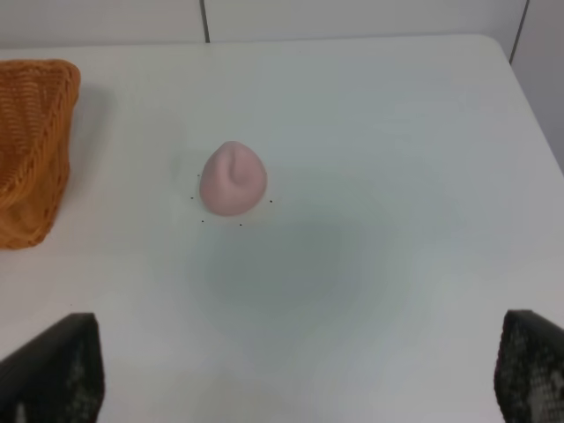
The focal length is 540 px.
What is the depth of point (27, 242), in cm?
46.1
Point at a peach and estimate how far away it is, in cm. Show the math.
Position in the image: (233, 178)
Edges: (206, 207), (257, 156)
Size in pixels = sqrt((257 - 206)^2 + (207 - 156)^2) = 72 px
Actual size: about 6.7 cm
Distance from the camera = focal length * actual size / size in pixels = 540 * 6.7 / 72 = 50.2 cm
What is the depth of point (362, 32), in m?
0.70
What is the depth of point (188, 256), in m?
0.46
